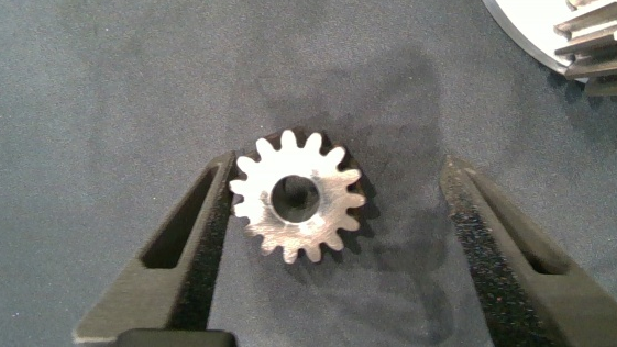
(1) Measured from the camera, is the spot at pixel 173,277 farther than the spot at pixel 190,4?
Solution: no
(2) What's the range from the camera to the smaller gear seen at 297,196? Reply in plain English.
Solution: It's roughly 12.9 cm from the lens.
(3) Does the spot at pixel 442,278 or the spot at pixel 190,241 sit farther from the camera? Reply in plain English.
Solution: Looks like the spot at pixel 442,278.
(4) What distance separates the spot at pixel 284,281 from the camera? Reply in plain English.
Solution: I'd estimate 14.1 cm.
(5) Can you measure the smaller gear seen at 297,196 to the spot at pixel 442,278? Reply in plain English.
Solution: They're about 6.5 cm apart.
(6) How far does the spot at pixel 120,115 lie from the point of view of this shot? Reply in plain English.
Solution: Roughly 13.5 cm from the viewpoint.
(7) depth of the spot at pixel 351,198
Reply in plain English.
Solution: Around 10.7 cm.
